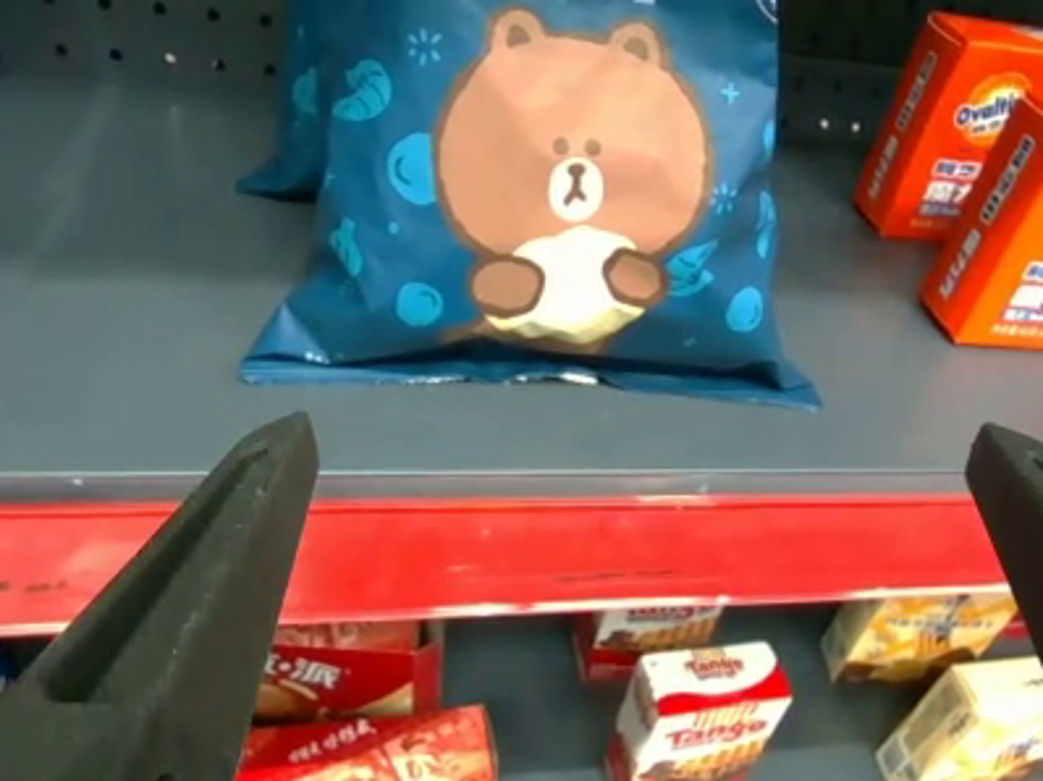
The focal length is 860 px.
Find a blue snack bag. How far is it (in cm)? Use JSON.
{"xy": [549, 218], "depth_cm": 26.6}
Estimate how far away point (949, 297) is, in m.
0.397
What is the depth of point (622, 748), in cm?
62.0
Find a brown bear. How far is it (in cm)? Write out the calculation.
Pixel: (572, 134)
Edge pixels: (435, 168), (706, 197)
Span in the image = sqrt((706 - 435)^2 + (197 - 168)^2) = 273 px
Actual span ≈ 8.7 cm
Depth = focal length * actual span / span in the image = 860 * 8.7 / 273 = 27.4 cm
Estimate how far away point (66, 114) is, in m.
0.397
